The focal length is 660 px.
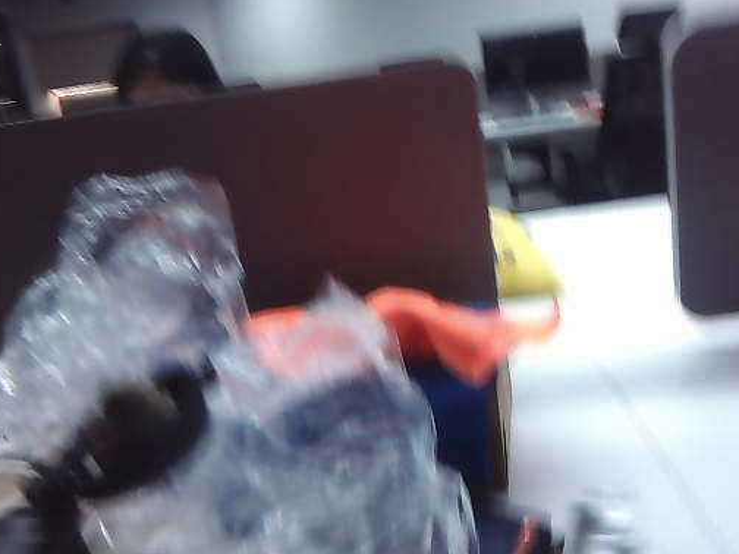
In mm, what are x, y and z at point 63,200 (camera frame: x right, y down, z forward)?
(-338, -85, 733)

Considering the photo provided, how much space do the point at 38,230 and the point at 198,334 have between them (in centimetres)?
30.9

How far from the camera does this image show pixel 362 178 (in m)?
0.724

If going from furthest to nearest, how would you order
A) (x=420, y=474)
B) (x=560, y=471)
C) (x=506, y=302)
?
1. (x=506, y=302)
2. (x=560, y=471)
3. (x=420, y=474)

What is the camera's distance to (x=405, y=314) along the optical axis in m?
0.525

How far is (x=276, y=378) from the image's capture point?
0.412m

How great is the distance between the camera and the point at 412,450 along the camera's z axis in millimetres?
421

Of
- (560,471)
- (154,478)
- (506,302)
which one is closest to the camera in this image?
(154,478)

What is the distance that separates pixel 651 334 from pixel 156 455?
0.734 metres

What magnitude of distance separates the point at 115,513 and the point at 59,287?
195 millimetres

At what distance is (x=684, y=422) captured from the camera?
24.97 inches

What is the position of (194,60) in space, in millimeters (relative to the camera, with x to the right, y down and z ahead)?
(-362, -447, 1360)

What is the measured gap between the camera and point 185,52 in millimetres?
1346

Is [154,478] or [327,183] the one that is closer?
[154,478]

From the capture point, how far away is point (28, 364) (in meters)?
0.544

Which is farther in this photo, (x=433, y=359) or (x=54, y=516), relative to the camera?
(x=433, y=359)

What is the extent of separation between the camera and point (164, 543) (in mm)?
500

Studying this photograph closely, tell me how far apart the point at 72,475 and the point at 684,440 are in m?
0.535

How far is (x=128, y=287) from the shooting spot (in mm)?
530

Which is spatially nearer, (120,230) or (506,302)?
(120,230)

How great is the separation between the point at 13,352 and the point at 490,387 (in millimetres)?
397

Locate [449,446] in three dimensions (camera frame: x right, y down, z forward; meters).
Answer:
(0.064, 0.136, 0.545)

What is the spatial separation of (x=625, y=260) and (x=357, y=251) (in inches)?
23.97
